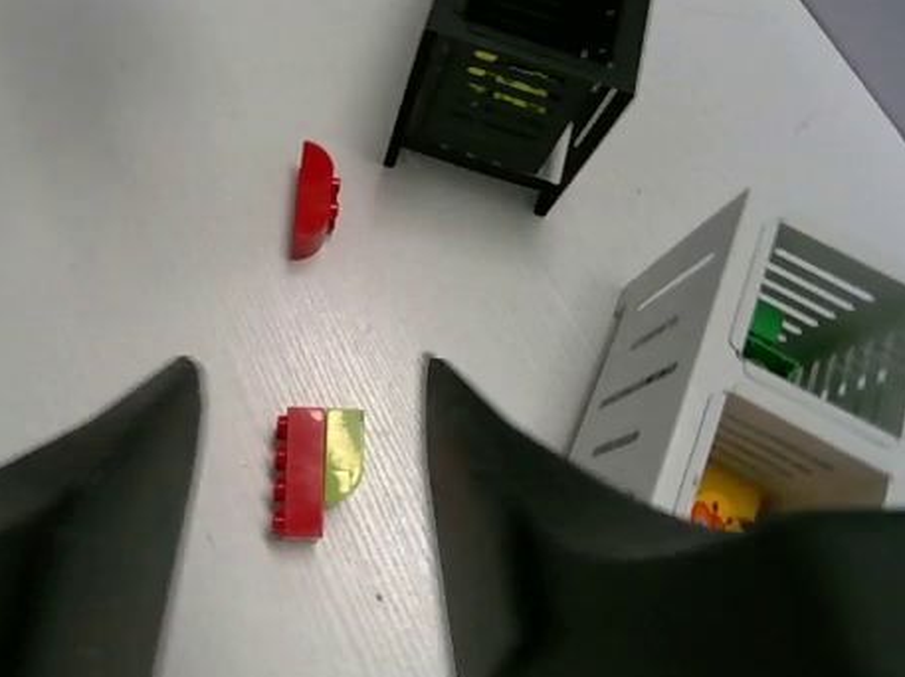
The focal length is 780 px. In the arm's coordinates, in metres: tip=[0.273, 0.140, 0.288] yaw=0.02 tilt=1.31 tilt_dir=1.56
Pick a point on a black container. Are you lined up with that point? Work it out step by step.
Black container: at (529, 52)
Spot straight below the gripper: (256, 539)
Gap right in the image ≈ 0.113 m
Gap up in the image ≈ 0.212 m
Image right, in the arm's axes = (cos(yaw), sin(yaw)) = (cos(0.02), sin(0.02)) = (1.000, 0.020)
Image up, in the arm's axes = (-sin(yaw), cos(yaw)) = (-0.020, 1.000)
Move = gap right × image right + gap up × image up = 0.113 × (1.000, 0.020) + 0.212 × (-0.020, 1.000) = (0.109, 0.214) m
New position = tip + move = (0.273, 0.140) + (0.109, 0.214) = (0.382, 0.354) m
Length of the move = √(0.109² + 0.214²) = 0.240 m
Lined up (within 0.02 m)? 0.240 ≥ 0.02, so no
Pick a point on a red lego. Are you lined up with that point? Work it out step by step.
Red lego: at (317, 185)
Spot straight below the gripper: (256, 539)
Gap right in the image ≈ 0.023 m
Gap up in the image ≈ 0.191 m
Image right, in the arm's axes = (cos(yaw), sin(yaw)) = (cos(0.02), sin(0.02)) = (1.000, 0.020)
Image up, in the arm's axes = (-sin(yaw), cos(yaw)) = (-0.020, 1.000)
Move = gap right × image right + gap up × image up = 0.023 × (1.000, 0.020) + 0.191 × (-0.020, 1.000) = (0.019, 0.191) m
New position = tip + move = (0.273, 0.140) + (0.019, 0.191) = (0.292, 0.331) m
Length of the move = √(0.019² + 0.191²) = 0.192 m
Lined up (within 0.02 m)? 0.192 ≥ 0.02, so no
